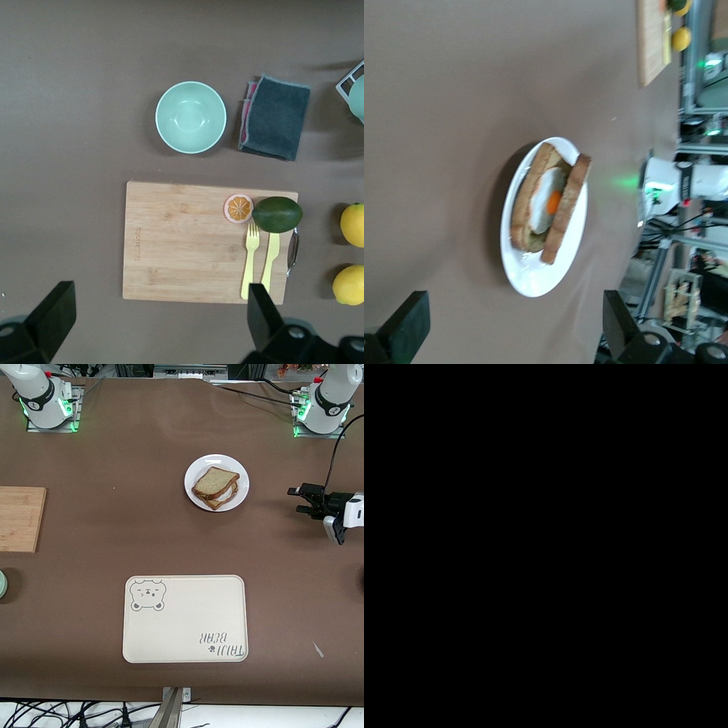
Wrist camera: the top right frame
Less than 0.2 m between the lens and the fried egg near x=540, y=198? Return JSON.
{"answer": false}

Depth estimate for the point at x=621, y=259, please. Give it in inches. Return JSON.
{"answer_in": 34.2}

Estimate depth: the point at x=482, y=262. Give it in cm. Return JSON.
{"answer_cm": 34.6}

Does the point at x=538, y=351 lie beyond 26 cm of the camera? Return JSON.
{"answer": true}

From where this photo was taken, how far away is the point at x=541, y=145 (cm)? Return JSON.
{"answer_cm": 37.1}

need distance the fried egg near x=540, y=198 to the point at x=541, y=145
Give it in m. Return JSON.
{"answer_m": 0.067}

